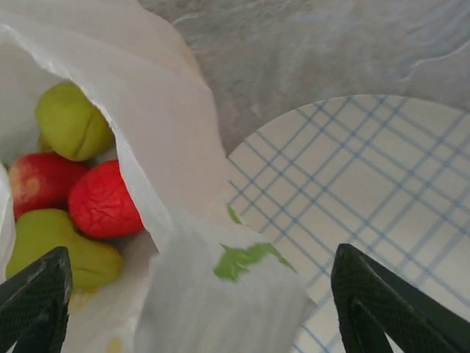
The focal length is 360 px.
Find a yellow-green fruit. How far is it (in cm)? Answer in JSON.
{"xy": [76, 129], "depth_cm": 30.0}
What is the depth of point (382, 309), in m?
0.072
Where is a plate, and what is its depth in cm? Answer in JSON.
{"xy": [379, 174], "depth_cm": 25.6}
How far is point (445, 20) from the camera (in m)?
0.296
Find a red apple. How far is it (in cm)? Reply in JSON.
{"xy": [43, 177], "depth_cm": 30.0}
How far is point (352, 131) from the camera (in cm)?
27.3
